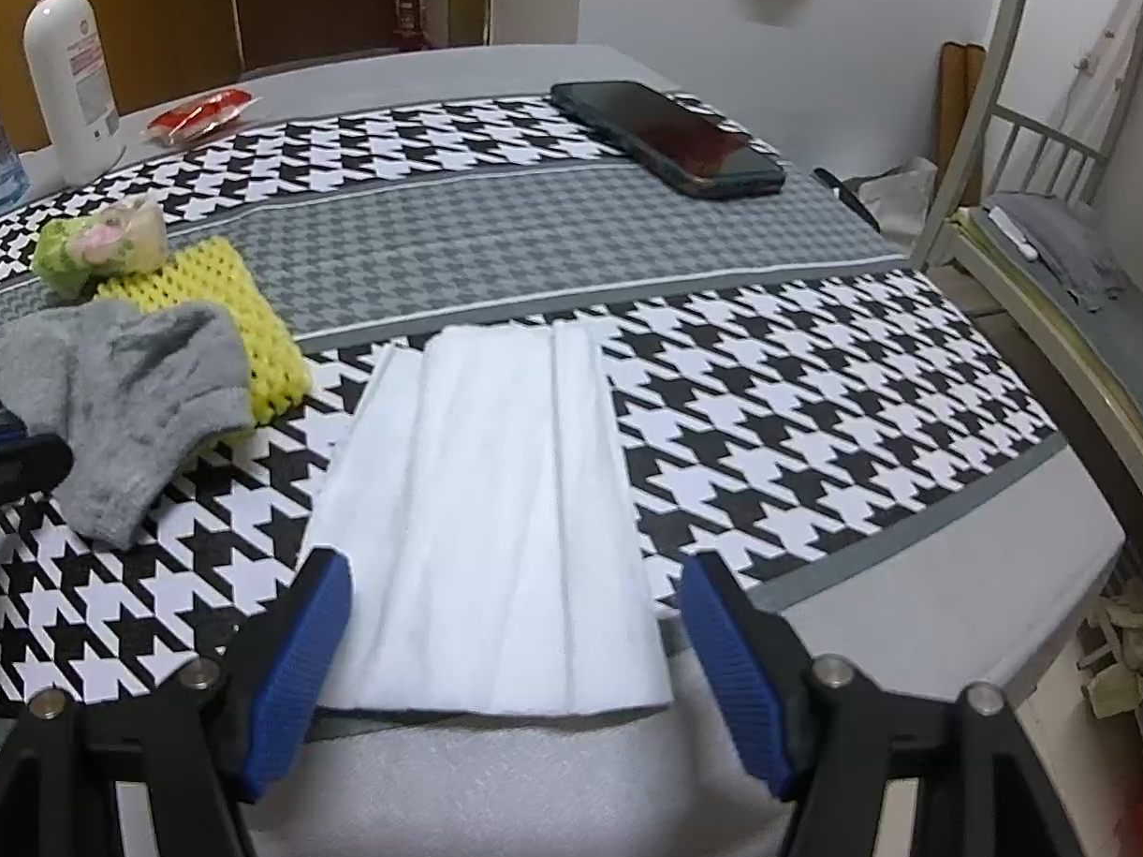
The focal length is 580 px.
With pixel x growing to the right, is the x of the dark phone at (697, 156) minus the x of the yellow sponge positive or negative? positive
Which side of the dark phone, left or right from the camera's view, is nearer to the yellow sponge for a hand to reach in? left
